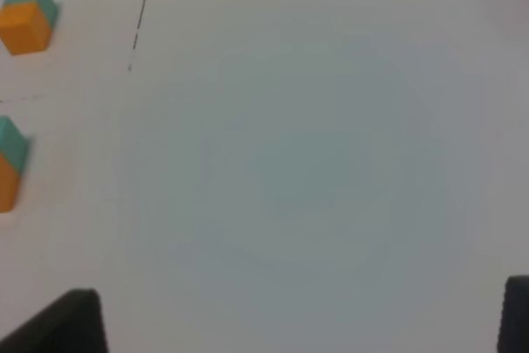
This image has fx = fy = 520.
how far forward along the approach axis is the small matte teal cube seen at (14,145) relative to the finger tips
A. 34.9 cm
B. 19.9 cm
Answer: A.
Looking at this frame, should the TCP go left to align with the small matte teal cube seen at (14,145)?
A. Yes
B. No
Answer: A.
